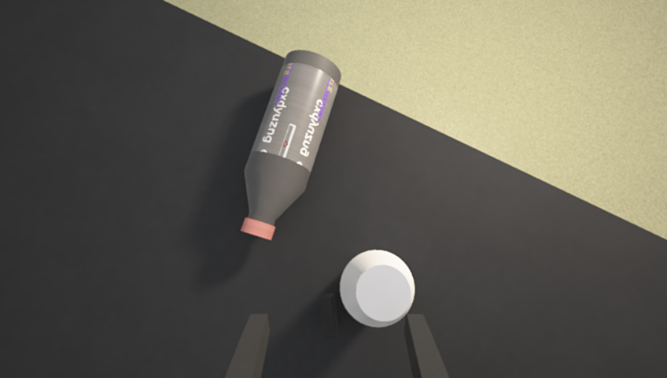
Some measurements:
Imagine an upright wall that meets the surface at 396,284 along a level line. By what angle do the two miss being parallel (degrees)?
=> 90
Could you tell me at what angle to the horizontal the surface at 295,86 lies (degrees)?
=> 4
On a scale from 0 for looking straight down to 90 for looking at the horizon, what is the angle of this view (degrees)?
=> 13
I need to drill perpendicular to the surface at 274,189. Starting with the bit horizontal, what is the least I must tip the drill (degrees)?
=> 57
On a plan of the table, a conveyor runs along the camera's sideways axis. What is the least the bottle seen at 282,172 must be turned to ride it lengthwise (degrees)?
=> 73
